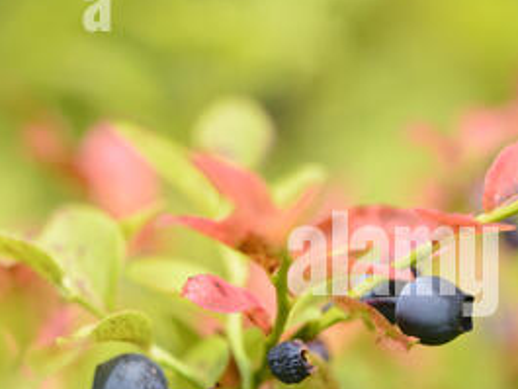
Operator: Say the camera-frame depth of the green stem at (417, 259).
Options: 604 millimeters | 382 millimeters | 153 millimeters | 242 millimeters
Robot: 153 millimeters
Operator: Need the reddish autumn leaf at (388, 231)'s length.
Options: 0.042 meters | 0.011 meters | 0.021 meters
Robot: 0.021 meters
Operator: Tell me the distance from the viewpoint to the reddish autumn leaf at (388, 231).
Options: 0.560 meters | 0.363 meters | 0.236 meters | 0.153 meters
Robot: 0.153 meters
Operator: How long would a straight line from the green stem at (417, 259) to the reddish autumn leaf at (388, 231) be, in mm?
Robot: 4 millimeters.
